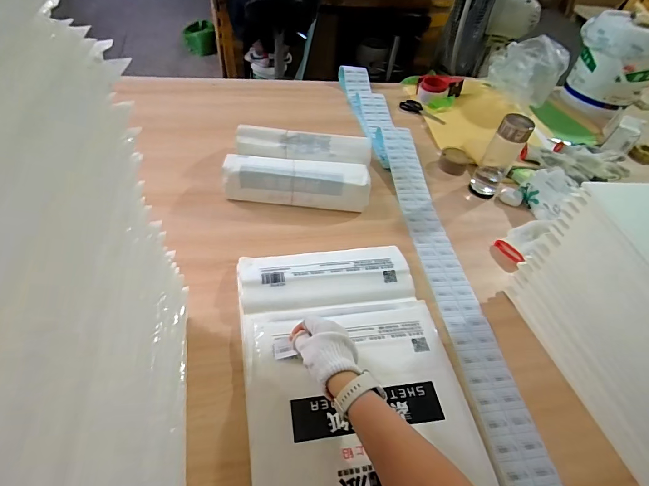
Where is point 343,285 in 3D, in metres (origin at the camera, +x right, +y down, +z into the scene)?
(0.032, 0.073, 0.615)

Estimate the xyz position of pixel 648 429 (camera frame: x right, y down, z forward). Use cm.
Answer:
(40.8, 23.4, 45.2)

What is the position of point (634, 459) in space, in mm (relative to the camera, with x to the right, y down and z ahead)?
(417, 291, 484)

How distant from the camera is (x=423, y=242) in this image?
74.5 cm

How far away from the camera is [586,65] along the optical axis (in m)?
1.135

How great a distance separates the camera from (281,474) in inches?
16.93

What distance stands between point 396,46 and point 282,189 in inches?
87.88

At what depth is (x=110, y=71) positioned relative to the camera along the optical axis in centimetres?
23.9

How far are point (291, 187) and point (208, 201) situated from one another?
0.577ft

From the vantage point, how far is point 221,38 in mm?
2225

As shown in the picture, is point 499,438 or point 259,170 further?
point 259,170

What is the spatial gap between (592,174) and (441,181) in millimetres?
405

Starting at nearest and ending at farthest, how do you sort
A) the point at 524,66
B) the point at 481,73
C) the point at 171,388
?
the point at 171,388
the point at 524,66
the point at 481,73

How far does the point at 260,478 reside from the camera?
428mm

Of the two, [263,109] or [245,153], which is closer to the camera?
[245,153]

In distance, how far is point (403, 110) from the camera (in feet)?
3.565

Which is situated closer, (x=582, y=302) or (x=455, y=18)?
(x=582, y=302)

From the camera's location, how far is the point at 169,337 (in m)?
0.428

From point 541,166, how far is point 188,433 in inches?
37.69

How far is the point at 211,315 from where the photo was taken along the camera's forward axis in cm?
58.3

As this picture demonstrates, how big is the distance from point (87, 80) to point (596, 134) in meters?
1.287

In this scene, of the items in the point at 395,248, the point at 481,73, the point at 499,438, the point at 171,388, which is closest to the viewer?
the point at 171,388

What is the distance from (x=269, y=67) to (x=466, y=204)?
1.900 metres
